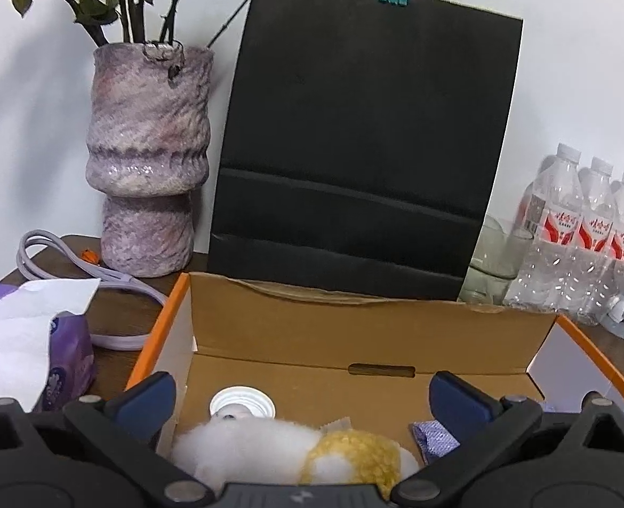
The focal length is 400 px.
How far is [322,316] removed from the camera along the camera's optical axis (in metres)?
0.296

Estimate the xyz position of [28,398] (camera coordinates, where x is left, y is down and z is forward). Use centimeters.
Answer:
(13.3, 6.6, 14.3)

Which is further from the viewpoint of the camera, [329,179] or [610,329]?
[610,329]

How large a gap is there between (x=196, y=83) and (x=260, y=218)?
0.478ft

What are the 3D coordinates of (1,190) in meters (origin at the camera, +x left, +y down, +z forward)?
(0.481, -0.107, 0.477)

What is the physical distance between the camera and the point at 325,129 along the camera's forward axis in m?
0.345

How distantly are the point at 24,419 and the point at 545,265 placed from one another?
0.524 m

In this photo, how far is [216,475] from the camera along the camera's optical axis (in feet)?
0.512

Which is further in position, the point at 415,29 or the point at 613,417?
the point at 415,29

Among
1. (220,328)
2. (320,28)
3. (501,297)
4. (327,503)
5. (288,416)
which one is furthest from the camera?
(501,297)

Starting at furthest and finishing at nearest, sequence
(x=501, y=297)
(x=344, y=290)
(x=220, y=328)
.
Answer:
1. (x=501, y=297)
2. (x=344, y=290)
3. (x=220, y=328)

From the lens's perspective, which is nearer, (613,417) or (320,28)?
(613,417)

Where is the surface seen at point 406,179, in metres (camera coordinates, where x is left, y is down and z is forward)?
(-0.086, -0.069, 0.354)

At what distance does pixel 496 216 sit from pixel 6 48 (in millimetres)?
737

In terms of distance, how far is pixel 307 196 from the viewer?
36.4cm

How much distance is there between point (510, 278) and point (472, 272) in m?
0.049

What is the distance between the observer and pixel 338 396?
0.285 meters

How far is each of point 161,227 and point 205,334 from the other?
0.149 meters

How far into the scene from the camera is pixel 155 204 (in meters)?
0.377

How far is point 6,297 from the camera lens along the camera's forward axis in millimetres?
195

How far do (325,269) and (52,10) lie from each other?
510 mm

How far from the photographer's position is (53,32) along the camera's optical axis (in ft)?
1.297

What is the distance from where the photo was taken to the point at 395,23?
1.032ft
